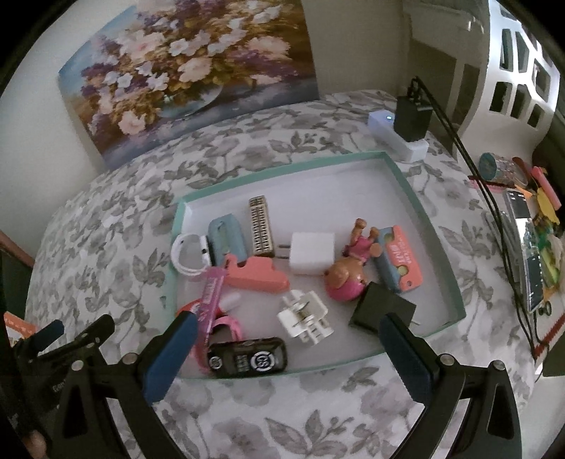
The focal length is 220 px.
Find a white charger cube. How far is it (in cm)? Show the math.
Location: (312, 252)
Edge pixels: (289, 253), (335, 254)
Size in the image = sqrt((335 - 289)^2 + (254 - 253)^2) = 46 px
True size: about 4.3 cm
Depth = focal length * true size / size in the image = 220 * 4.3 / 46 = 20.6 cm
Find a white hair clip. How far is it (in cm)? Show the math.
Location: (307, 314)
Edge pixels: (285, 330), (323, 304)
Size in the image = sqrt((323 - 285)^2 + (330 - 304)^2) = 46 px
True size: about 3.5 cm
Depth = focal length * true size / size in the image = 220 * 3.5 / 46 = 16.7 cm
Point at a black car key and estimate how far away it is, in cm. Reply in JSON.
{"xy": [247, 356], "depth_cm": 16.0}
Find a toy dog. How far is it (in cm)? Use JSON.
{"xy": [348, 272], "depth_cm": 17.4}
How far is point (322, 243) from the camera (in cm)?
20.5
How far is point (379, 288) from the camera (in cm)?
17.2
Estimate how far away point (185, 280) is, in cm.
24.1
